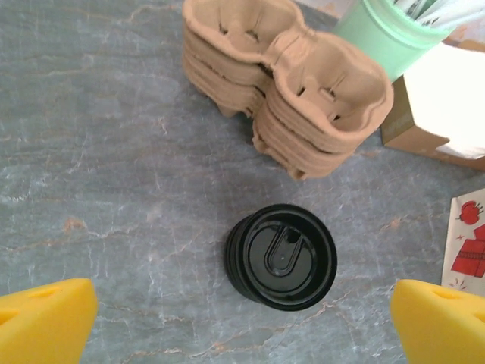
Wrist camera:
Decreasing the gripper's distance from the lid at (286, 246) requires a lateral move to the right.
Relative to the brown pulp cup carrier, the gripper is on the left.
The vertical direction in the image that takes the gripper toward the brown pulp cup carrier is up.
